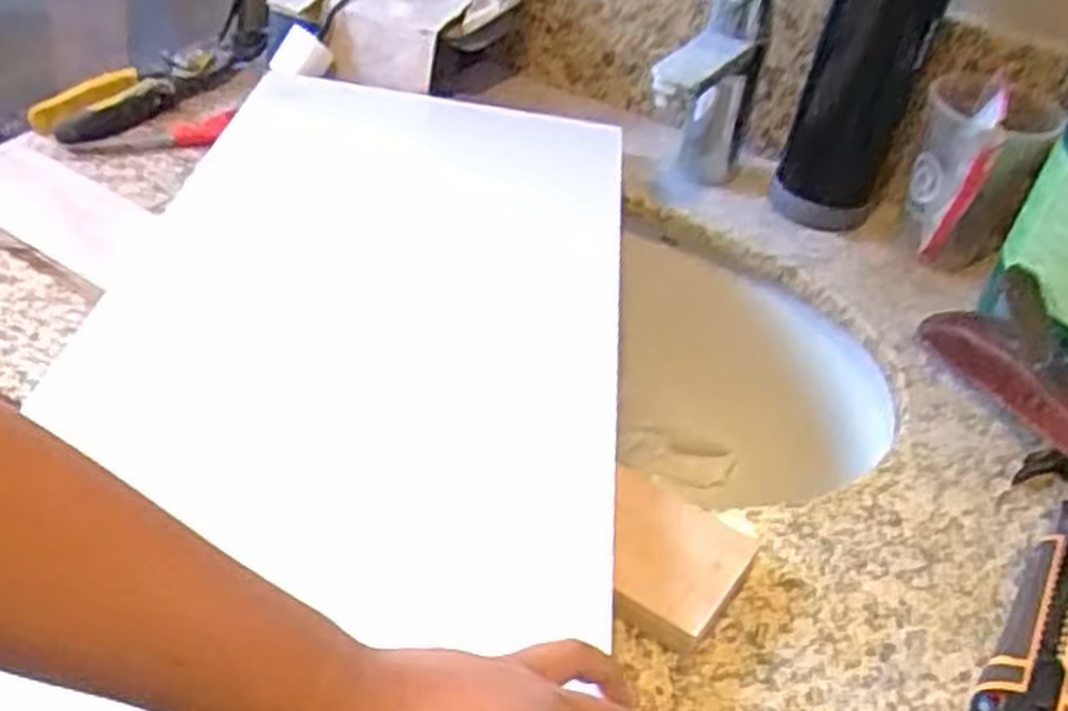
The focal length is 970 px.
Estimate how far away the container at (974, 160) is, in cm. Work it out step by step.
Edges: (1002, 79), (943, 269)
Physical span parallel to the image plane ~ 15.2 cm
Apparent span = sqrt((1002 - 943)**2 + (269 - 79)**2) = 199 px
Depth = focal length * physical span / apparent span = 970 * 15.2 / 199 = 74.1 cm
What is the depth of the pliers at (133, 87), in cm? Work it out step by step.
Edges: (32, 128), (265, 39)
Physical span parallel to the image plane ~ 20.7 cm
Apparent span = sqrt((265 - 32)**2 + (128 - 39)**2) = 249 px
Depth = focal length * physical span / apparent span = 970 * 20.7 / 249 = 80.6 cm
